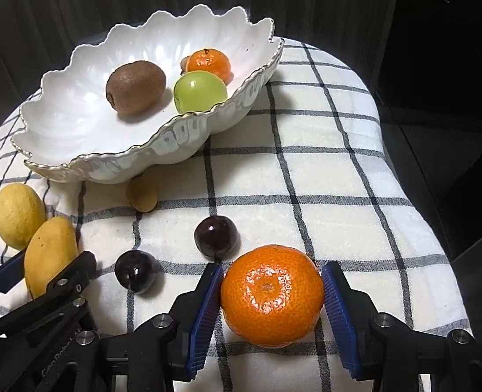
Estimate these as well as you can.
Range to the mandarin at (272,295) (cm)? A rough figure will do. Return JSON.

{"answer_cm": 10}

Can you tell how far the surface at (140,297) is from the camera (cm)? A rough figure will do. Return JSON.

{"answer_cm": 16}

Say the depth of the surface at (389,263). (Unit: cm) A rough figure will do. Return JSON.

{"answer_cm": 16}

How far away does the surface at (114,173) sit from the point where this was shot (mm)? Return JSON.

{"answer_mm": 170}

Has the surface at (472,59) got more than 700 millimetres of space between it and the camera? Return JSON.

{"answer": false}

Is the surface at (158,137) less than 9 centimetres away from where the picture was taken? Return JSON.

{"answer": false}

